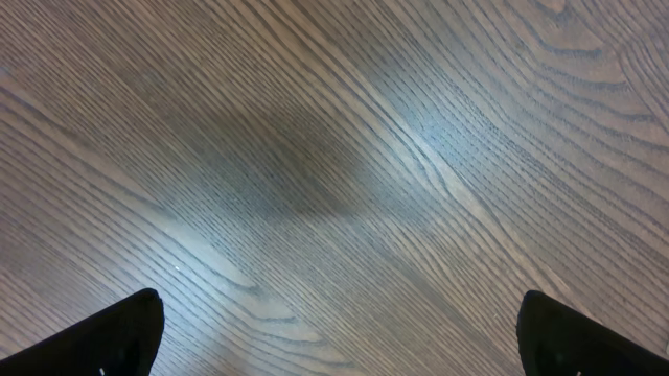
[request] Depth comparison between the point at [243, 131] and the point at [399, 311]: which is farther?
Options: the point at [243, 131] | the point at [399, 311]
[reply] the point at [399, 311]
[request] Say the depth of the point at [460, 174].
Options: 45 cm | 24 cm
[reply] 24 cm
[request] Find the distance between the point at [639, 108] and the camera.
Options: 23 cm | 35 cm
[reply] 23 cm
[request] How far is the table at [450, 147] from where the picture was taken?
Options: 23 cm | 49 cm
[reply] 23 cm
